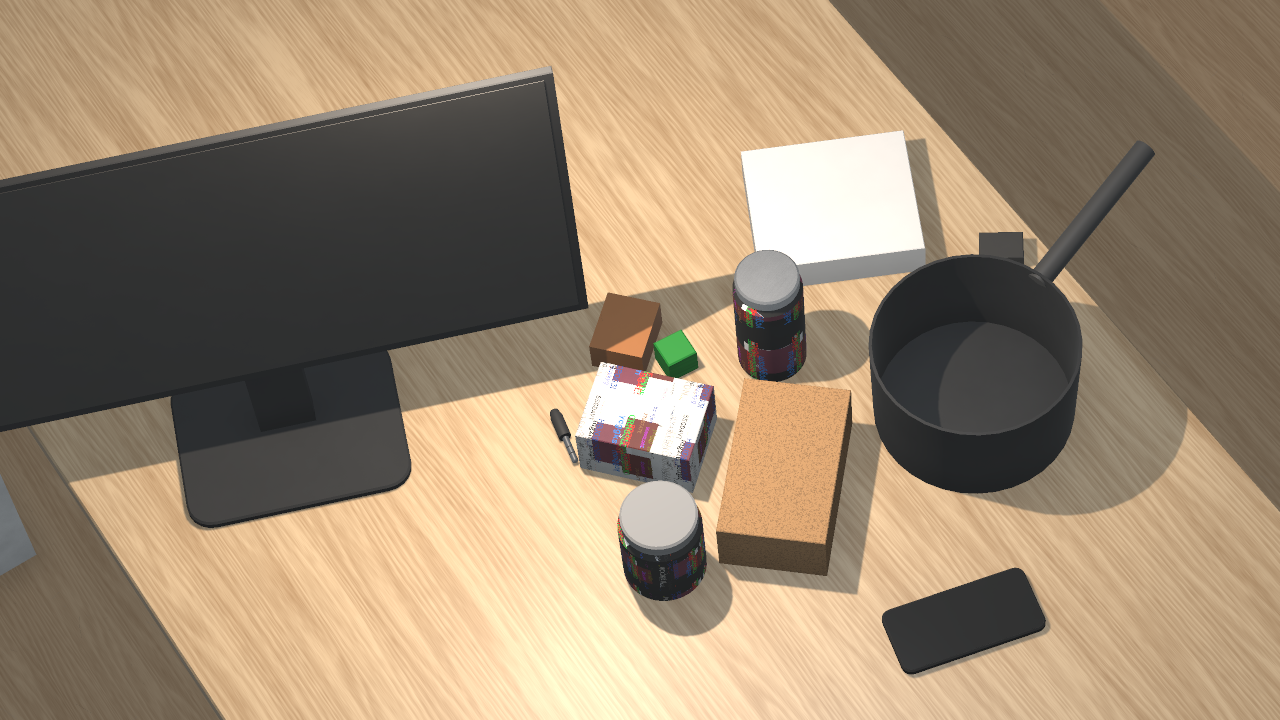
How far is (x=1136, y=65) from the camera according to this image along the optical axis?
15.559 feet

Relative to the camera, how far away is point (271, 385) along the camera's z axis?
11.110ft

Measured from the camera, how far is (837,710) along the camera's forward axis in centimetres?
326.4

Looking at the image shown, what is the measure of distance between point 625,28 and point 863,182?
33.8 cm

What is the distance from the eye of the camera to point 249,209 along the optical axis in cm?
312.3

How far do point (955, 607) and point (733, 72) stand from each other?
0.662 metres

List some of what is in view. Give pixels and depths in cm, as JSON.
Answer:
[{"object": "box", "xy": [836, 206], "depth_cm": 350.6}, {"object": "jar", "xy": [662, 541], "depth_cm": 325.2}]

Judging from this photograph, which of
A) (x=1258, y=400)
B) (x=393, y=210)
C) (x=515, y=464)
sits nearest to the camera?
(x=393, y=210)

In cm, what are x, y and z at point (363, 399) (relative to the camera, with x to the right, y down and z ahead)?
(-27.0, 3.9, 346.3)

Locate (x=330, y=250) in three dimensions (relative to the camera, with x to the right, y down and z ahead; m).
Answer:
(-0.279, -0.099, 3.201)

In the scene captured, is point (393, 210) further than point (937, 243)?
No

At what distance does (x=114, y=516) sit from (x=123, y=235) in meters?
0.406

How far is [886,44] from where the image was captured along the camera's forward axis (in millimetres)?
4789

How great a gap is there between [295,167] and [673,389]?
0.487m

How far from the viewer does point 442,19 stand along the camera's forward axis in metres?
3.713

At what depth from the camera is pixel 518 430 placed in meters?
3.444

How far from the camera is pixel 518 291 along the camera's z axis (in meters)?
3.319

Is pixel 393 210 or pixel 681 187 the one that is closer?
pixel 393 210
